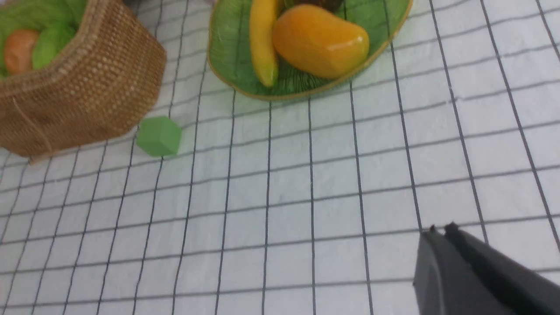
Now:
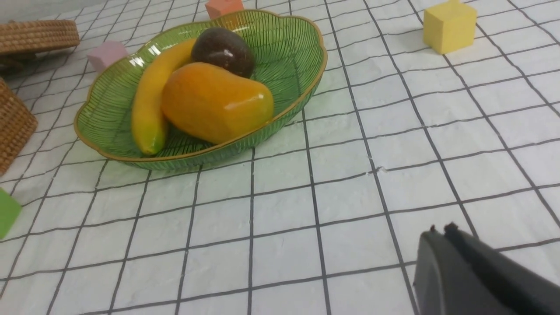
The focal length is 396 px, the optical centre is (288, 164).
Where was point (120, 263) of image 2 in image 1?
[266, 173]
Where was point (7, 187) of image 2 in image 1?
[165, 113]
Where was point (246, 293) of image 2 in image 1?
[358, 198]
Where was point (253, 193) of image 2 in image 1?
[355, 120]
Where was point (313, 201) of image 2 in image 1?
[402, 127]
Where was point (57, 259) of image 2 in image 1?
[221, 170]
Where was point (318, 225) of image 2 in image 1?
[407, 146]
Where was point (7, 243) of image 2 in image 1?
[182, 158]
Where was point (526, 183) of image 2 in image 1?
out of view
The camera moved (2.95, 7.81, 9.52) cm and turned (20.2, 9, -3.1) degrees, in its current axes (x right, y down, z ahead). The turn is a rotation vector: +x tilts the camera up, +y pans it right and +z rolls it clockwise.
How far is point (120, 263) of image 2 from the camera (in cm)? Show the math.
In image 1: (266, 173)
Lens distortion: small
Corrected for the turn = (266, 173) rotated by (-20.2, -9, 3.1) degrees = (193, 319)
Disparity in x = 193 - 120 = 73 px
Pixels from centre = 193 - 288 = -95 px
Depth = (focal length * move right - pixels from centre * move ahead) / disparity = (396 * 2.95 - (-95) * 9.52) / 73 = (1168.2 - (-904.4)) / 73 = 2072.6 / 73 = 28.4 cm
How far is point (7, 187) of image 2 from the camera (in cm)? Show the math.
In image 1: (165, 113)
Lens distortion: small
Corrected for the turn = (165, 113) rotated by (-20.2, -9, 3.1) degrees = (89, 247)
Disparity in x = 89 - 7 = 82 px
Pixels from centre = 89 - 288 = -199 px
Depth = (focal length * move right - pixels from centre * move ahead) / disparity = (396 * 2.95 - (-199) * 9.52) / 82 = (1168.2 - (-1894.48)) / 82 = 3062.68 / 82 = 37.3 cm
